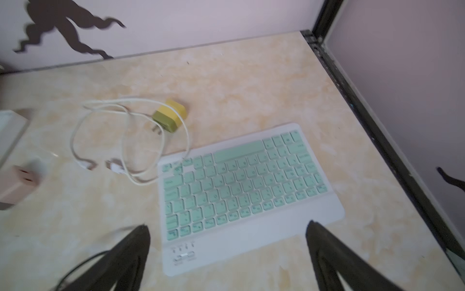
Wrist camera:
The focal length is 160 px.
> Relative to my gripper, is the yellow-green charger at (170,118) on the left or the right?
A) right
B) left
B) left
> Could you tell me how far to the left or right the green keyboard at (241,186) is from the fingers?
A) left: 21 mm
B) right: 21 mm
B) right: 21 mm
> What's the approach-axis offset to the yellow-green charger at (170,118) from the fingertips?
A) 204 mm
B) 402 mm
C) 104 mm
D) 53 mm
A) 204 mm
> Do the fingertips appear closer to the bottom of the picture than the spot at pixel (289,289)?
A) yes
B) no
B) no
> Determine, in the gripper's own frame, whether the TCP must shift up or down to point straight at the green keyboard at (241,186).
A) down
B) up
A) down
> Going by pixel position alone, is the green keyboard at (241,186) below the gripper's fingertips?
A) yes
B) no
B) no
